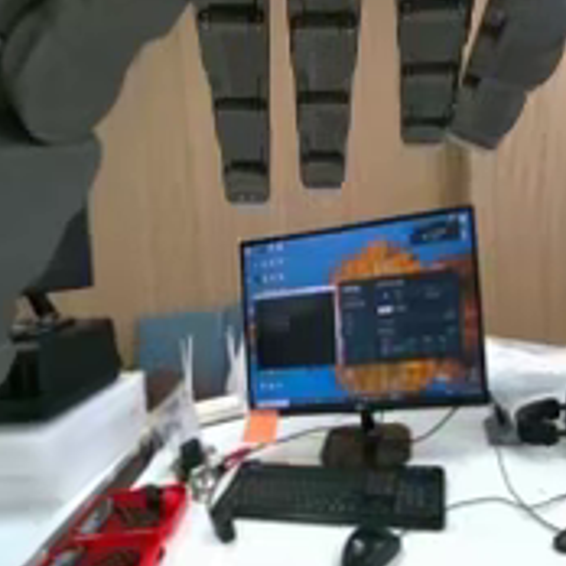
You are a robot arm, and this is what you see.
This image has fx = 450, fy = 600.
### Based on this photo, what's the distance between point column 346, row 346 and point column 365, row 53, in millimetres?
Roughly 2006 mm.

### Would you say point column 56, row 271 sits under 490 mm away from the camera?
no

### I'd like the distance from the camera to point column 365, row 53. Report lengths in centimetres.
Somewhere near 264 cm.

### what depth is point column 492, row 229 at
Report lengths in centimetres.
237 cm.

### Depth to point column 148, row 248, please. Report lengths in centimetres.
It's about 276 cm away.

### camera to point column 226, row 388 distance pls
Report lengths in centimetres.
Roughly 241 cm.

